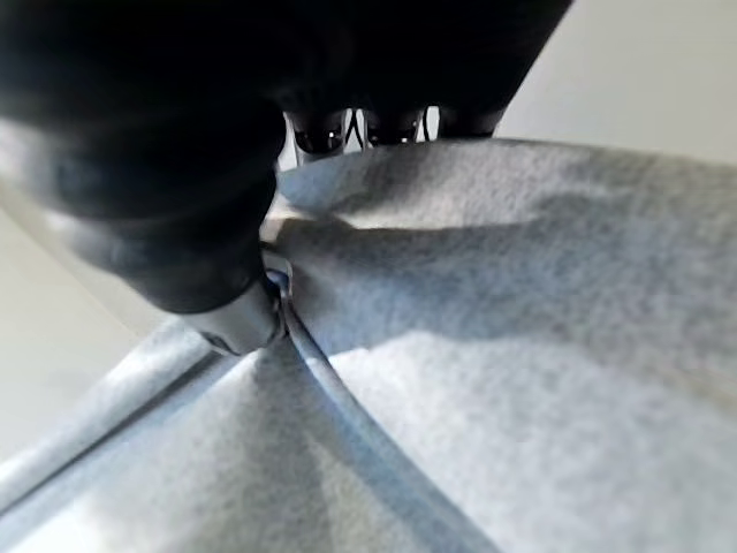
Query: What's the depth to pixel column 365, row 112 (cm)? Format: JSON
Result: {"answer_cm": 10.5}
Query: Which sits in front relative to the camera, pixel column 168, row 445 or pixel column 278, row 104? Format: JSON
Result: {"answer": "pixel column 278, row 104"}
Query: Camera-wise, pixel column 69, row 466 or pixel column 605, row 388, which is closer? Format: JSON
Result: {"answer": "pixel column 605, row 388"}
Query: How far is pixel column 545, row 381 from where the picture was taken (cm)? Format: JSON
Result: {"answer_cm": 7.0}
